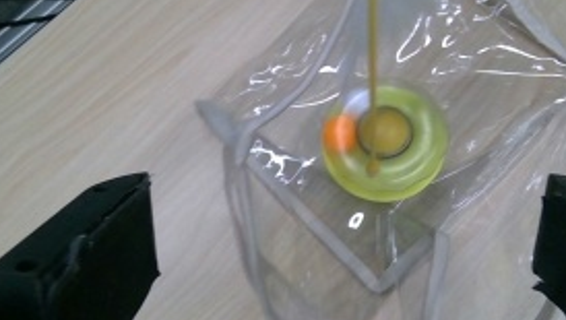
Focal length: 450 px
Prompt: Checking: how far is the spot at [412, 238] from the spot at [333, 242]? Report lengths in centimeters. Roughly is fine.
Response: 6 cm

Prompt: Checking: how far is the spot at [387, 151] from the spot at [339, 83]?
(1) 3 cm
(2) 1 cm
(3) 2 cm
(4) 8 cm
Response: 4

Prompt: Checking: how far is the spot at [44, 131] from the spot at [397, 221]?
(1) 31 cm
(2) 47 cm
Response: 1

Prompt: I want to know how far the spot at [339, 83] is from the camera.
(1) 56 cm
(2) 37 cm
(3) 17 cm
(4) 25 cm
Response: 2

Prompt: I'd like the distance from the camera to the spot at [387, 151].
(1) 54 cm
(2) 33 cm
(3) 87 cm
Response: 2

